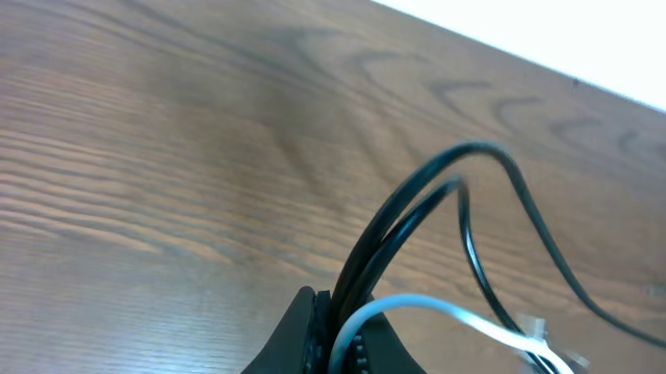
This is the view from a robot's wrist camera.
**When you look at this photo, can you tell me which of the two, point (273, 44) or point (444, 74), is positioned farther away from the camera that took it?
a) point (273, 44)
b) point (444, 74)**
b

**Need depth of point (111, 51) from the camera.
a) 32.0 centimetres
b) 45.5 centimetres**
a

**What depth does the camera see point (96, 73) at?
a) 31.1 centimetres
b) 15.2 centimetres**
a

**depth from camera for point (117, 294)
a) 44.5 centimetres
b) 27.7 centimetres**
b

